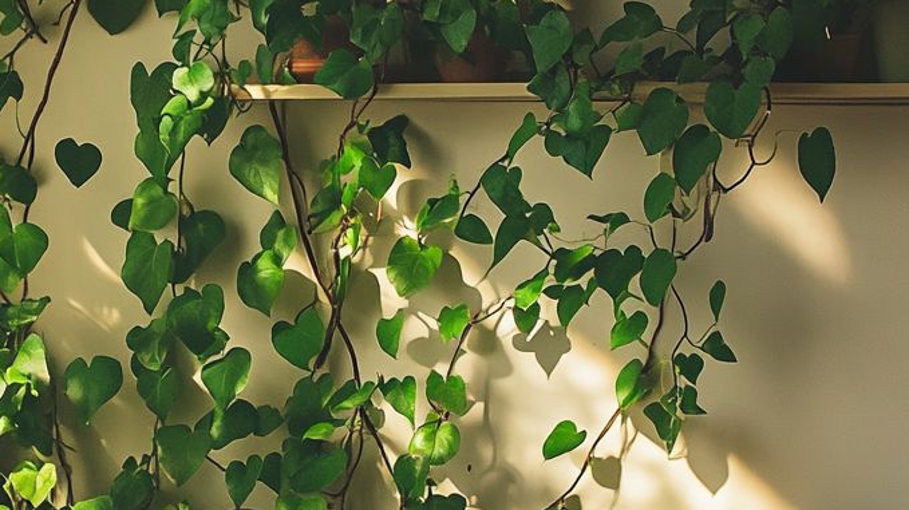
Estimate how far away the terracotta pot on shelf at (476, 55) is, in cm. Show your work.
Opposite edges: (435, 58), (507, 58)
True size ≈ 11.0 cm
Size in pixels = 507 - 435 = 72 px
Focal length ≈ 1440 px
Depth = focal length * true size / size in pixels = 1440 * 11.0 / 72 = 220.0 cm
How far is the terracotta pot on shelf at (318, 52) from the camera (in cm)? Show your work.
Opposite edges: (342, 19), (291, 76)
True size ≈ 11.7 cm
Size in pixels = sqrt((342 - 291)^2 + (76 - 19)^2) = 76 px
Depth = focal length * true size / size in pixels = 1440 * 11.7 / 76 = 221.7 cm
